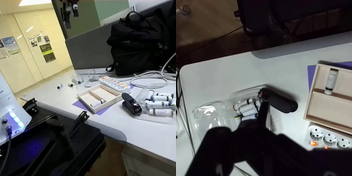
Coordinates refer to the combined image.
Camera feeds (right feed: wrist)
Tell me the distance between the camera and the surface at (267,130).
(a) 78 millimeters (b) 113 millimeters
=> b
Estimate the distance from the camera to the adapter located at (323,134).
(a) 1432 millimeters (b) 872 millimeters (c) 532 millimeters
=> c
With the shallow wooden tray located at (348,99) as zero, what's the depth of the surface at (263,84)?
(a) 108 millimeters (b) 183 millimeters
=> a
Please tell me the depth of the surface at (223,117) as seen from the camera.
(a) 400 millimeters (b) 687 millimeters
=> b
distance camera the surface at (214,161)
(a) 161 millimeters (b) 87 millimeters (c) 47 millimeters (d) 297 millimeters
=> b
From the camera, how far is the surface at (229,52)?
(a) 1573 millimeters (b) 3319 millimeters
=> a
